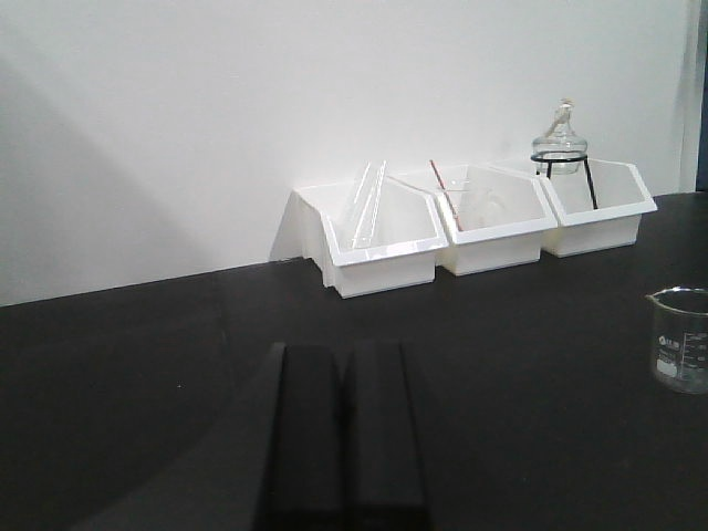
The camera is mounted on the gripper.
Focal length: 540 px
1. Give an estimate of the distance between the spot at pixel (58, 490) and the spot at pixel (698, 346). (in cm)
49 cm
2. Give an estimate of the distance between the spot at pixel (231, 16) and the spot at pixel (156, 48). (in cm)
11 cm
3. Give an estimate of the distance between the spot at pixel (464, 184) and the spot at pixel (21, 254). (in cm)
68 cm
